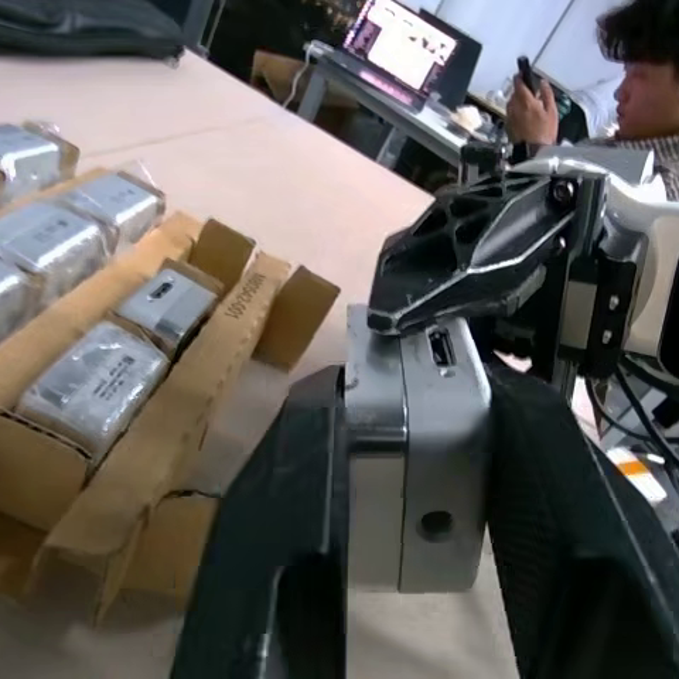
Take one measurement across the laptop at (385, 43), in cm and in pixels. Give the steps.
Actual size: about 25.6 cm
Opposite edges: (353, 24), (439, 77)
Size in the image = sqrt((439 - 353)^2 + (77 - 24)^2) = 101 px
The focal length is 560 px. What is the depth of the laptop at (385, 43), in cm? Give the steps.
Distance from the camera = focal length * actual size / size in the image = 560 * 25.6 / 101 = 141.9 cm
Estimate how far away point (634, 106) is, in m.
0.93
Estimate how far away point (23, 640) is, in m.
0.13
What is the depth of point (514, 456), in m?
0.07
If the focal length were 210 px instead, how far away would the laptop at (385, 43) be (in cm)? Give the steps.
Distance from the camera = focal length * actual size / size in the image = 210 * 25.6 / 101 = 53.2 cm
